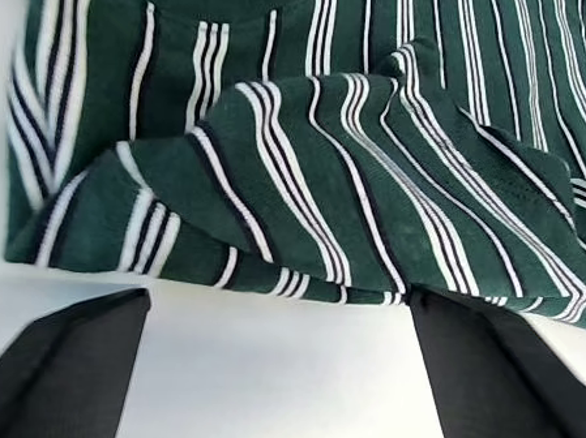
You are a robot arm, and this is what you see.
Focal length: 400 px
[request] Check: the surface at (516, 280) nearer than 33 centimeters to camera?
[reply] yes
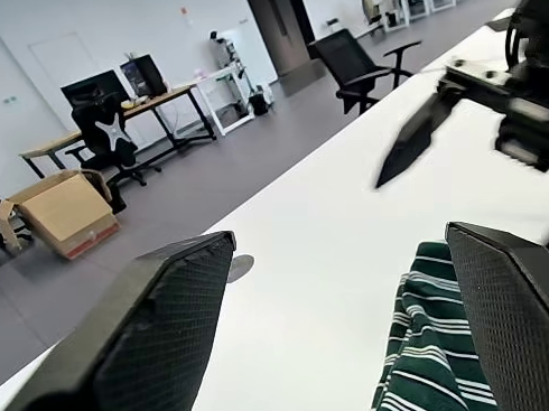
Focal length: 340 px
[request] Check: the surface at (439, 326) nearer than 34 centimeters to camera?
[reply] yes
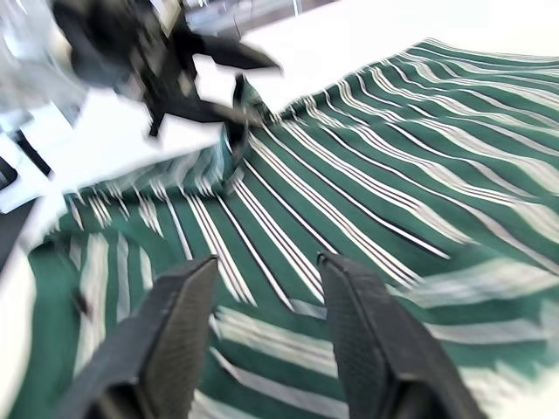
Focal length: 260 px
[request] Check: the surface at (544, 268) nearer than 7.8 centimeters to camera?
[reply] no
